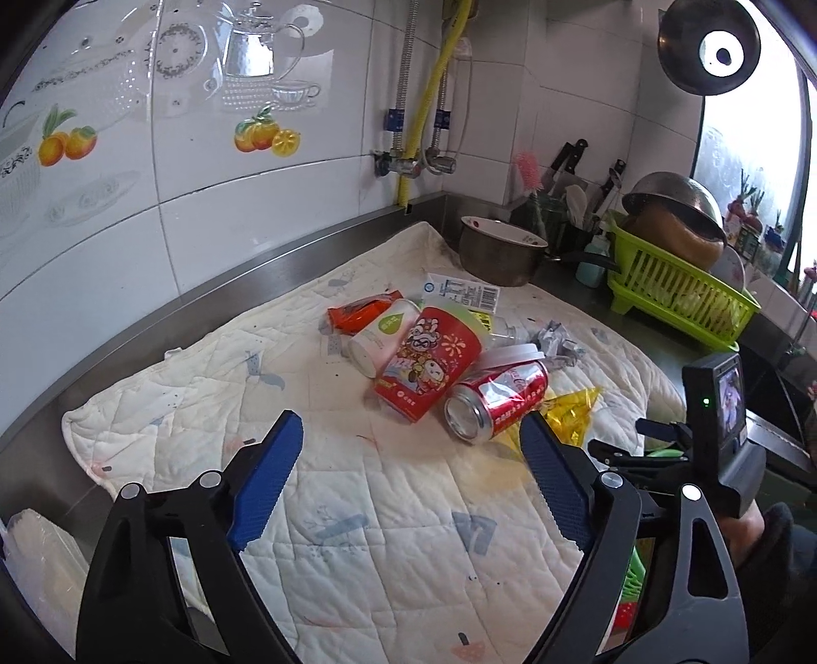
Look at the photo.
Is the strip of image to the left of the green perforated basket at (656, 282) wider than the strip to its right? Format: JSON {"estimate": "yes"}
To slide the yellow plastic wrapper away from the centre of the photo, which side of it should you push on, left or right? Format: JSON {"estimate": "left"}
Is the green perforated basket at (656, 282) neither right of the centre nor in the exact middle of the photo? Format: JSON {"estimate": "no"}
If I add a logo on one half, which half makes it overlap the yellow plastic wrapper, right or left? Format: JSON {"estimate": "right"}
